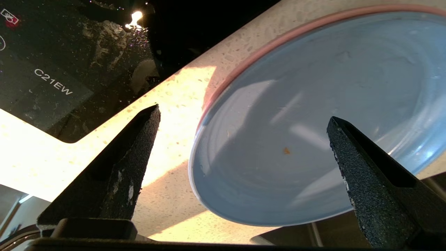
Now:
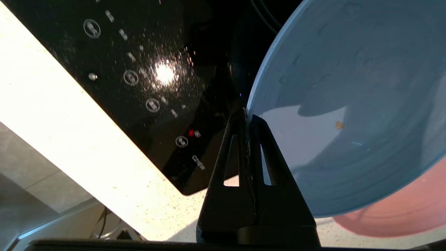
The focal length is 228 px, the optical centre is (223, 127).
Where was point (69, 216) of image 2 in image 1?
hidden
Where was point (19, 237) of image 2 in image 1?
[17, 202]
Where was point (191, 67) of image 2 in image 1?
out of view
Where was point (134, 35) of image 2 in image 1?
out of view
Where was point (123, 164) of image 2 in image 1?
out of view
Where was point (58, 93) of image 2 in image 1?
out of view
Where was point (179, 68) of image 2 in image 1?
out of view
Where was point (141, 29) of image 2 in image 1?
out of view
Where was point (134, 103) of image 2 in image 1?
out of view
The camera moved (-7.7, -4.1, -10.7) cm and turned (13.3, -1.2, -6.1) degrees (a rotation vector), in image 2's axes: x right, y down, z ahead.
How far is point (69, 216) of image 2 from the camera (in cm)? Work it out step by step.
Match in image 1: hidden, so can't triangulate
Estimated depth ≈ 158.9 cm
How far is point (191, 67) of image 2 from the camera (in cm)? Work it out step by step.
Match in image 1: out of view, so can't triangulate
Estimated depth ≈ 19.5 cm
